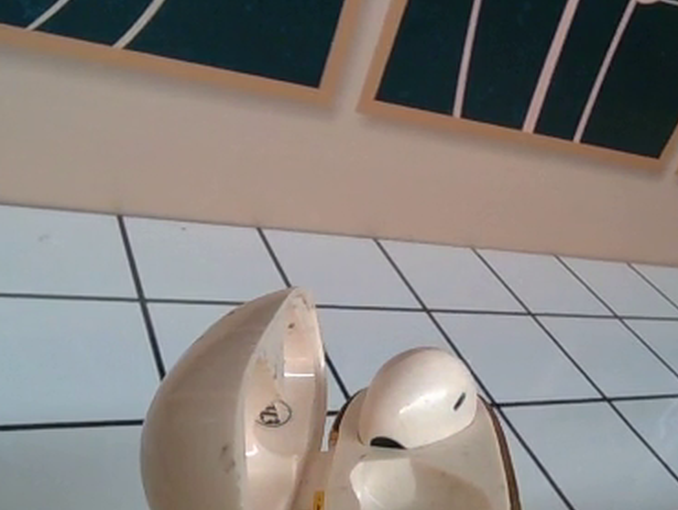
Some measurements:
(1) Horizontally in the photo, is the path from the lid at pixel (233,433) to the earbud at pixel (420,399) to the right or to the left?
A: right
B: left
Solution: A
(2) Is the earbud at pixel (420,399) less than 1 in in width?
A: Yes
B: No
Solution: A
